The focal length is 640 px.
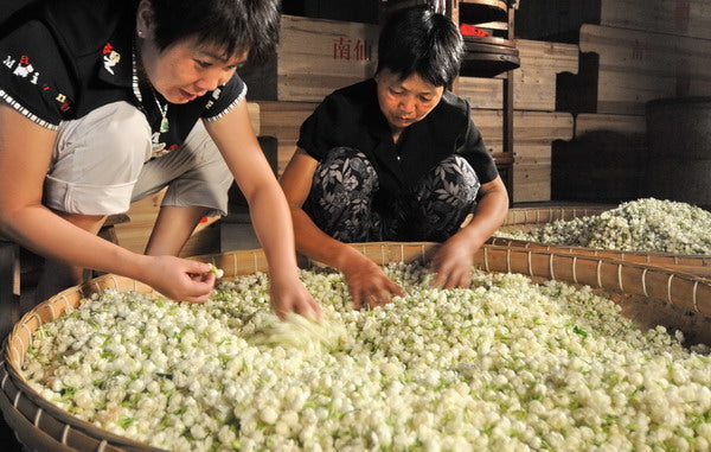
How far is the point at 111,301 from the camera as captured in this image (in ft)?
4.13

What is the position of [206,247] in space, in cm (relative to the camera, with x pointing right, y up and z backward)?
(-54, -8, -233)

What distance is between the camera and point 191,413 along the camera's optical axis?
2.80 ft

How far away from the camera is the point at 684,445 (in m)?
0.82

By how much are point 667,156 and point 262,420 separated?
394cm

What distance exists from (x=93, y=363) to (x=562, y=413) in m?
0.71

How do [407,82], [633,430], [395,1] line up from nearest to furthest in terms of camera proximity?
[633,430] < [407,82] < [395,1]

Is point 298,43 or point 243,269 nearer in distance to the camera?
point 243,269

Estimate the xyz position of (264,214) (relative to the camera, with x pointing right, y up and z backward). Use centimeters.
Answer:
(-19, 3, -136)

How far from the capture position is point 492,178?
6.33 ft

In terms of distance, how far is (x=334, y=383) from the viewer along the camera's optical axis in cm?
90

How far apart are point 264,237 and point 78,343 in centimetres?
43

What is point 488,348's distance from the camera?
1156 mm

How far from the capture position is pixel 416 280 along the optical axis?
64.2 inches

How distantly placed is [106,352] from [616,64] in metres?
4.23

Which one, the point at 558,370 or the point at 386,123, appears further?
the point at 386,123

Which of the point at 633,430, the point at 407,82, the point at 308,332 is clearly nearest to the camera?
the point at 633,430

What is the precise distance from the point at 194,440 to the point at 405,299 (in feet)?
2.14

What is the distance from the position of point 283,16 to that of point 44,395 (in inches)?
106

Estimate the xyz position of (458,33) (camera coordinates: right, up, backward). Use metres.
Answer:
(0.26, 0.49, -1.62)

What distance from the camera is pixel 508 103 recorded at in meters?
3.46

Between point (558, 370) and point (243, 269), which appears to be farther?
point (243, 269)

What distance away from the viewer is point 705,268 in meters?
1.67
